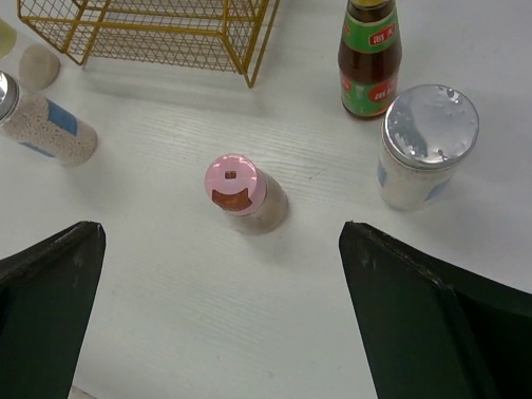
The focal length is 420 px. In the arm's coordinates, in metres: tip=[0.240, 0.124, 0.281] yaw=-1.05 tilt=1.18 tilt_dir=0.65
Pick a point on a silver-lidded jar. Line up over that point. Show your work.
Silver-lidded jar: at (428, 158)
Going straight down, the gripper lands at: (310, 277)
Gap right in the image ≈ 0.095 m
Gap up in the image ≈ 0.064 m
Image right, in the arm's axes = (cos(yaw), sin(yaw)) = (cos(-1.05), sin(-1.05)) = (0.498, -0.867)
Image up, in the arm's axes = (-sin(yaw), cos(yaw)) = (0.867, 0.498)
Move = gap right · image right + gap up · image up = 0.095 · (0.498, -0.867) + 0.064 · (0.867, 0.498) = (0.103, -0.050) m
Goal = tip + move = (0.240, 0.124) + (0.103, -0.050) = (0.343, 0.074) m
Length of the move = √(0.103² + (-0.050)²) = 0.114 m
Lined up before the move (within 0.02 m)? 0.114 ≥ 0.02, so no
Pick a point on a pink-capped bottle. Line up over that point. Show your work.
Pink-capped bottle: at (240, 193)
Going straight down, the gripper lands at: (310, 277)
Gap right in the image ≈ -0.041 m
Gap up in the image ≈ 0.061 m
Image right, in the arm's axes = (cos(yaw), sin(yaw)) = (cos(-1.05), sin(-1.05)) = (0.498, -0.867)
Image up, in the arm's axes = (-sin(yaw), cos(yaw)) = (0.867, 0.498)
Move = gap right · image right + gap up · image up = -0.041 · (0.498, -0.867) + 0.061 · (0.867, 0.498) = (0.032, 0.066) m
Goal = tip + move = (0.240, 0.124) + (0.032, 0.066) = (0.272, 0.190) m
Length of the move = √(0.032² + 0.066²) = 0.073 m
Lined up before the move (within 0.02 m)? 0.073 ≥ 0.02, so no
